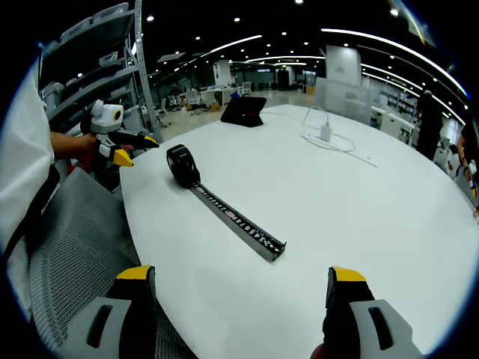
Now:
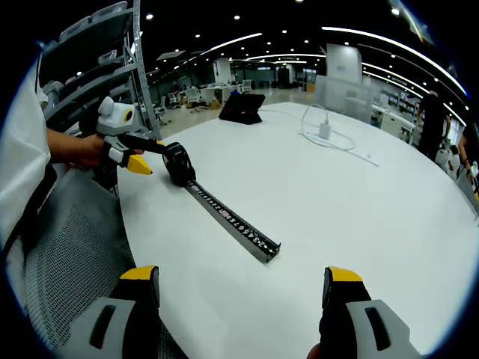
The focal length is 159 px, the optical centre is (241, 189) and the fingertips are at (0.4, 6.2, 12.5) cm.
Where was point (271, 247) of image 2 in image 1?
[277, 246]
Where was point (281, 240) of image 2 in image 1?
[285, 240]
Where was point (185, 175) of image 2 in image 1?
[190, 177]
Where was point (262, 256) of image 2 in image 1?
[268, 255]
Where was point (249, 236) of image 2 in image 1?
[255, 236]
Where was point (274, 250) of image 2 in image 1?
[279, 249]
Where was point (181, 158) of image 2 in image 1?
[186, 160]
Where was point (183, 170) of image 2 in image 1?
[188, 171]
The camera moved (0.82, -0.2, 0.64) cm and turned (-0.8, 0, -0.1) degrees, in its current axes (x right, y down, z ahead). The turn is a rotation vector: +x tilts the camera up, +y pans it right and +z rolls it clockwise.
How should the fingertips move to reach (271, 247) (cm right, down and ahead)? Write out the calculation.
In image 1: (277, 246)
Lens distortion: small
With the camera's turn undone = (277, 246) rotated by (0.8, 0, 0.1) degrees = (277, 244)
Parallax in x = 277 - 271 = 6 px, too small to triangulate
Depth by eye ~ 19.0 cm
Right of the camera ~ 3.9 cm
Down from the camera ~ 7.3 cm
From the fingertips = (right, down, depth) - fingertips = (3.9, 7.3, 19.0) - (0.4, 6.2, 12.5) = (3.5, 1.1, 6.5) cm
Between the fingers? no
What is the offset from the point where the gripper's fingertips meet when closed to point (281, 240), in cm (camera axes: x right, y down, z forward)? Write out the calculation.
In image 1: (285, 240)
Lens distortion: small
With the camera's turn undone = (285, 240) rotated by (0.8, 0, 0.1) degrees = (285, 238)
Parallax in x = 285 - 281 = 4 px, too small to triangulate
Depth by eye ~ 21.4 cm
Right of the camera ~ 5.7 cm
Down from the camera ~ 7.3 cm
From the fingertips = (right, down, depth) - fingertips = (5.7, 7.3, 21.4) - (0.4, 6.2, 12.5) = (5.3, 1.1, 8.9) cm
Between the fingers? no
